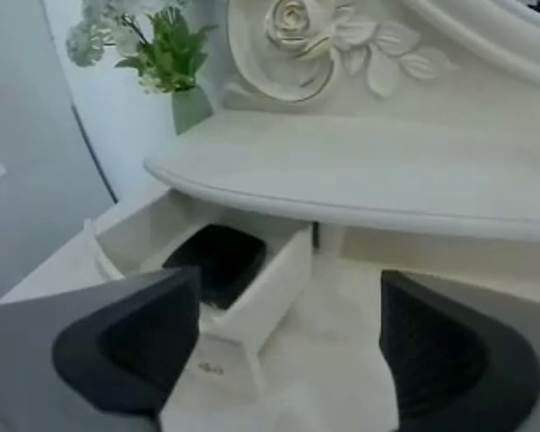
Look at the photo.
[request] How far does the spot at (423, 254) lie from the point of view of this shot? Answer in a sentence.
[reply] The estimated depth of the spot at (423, 254) from the camera is 21.8 centimetres.
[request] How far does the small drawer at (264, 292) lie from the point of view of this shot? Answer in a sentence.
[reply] The estimated depth of the small drawer at (264, 292) from the camera is 15.9 centimetres.
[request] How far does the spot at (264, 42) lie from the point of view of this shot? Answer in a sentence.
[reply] The estimated depth of the spot at (264, 42) from the camera is 21.6 centimetres.
